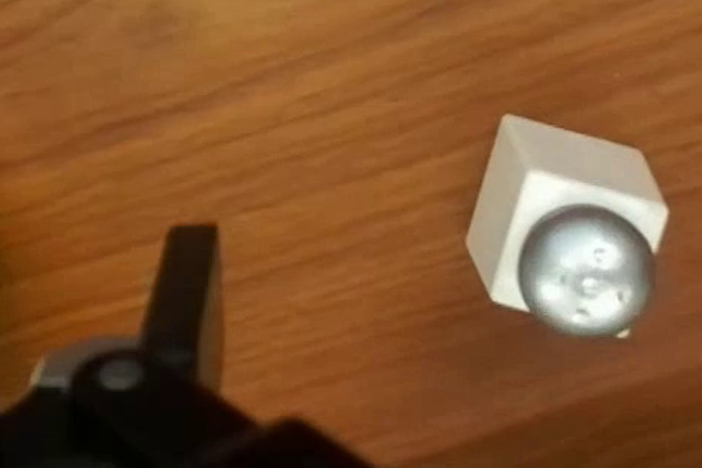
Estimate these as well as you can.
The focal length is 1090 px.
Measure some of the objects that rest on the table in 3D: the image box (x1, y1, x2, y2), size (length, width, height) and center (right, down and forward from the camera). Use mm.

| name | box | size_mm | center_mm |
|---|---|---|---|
| white block with silver knob | [466, 116, 668, 336] | [35, 34, 79] | [47, -5, 247] |

